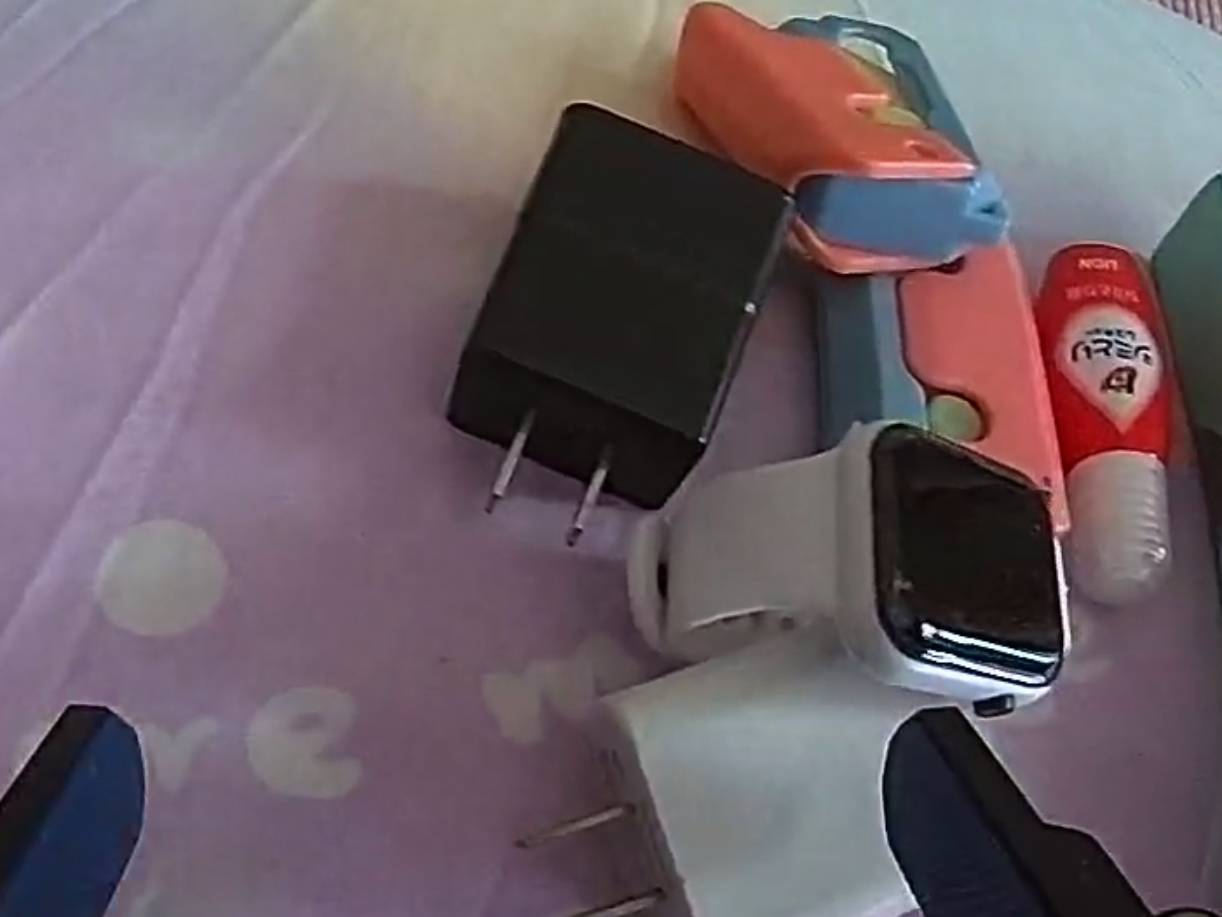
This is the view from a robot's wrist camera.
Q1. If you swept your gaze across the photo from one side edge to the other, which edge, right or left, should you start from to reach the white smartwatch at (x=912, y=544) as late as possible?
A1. Left.

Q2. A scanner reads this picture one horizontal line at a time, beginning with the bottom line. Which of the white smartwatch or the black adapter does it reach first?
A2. The white smartwatch.

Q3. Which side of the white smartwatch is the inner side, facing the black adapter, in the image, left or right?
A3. Left.

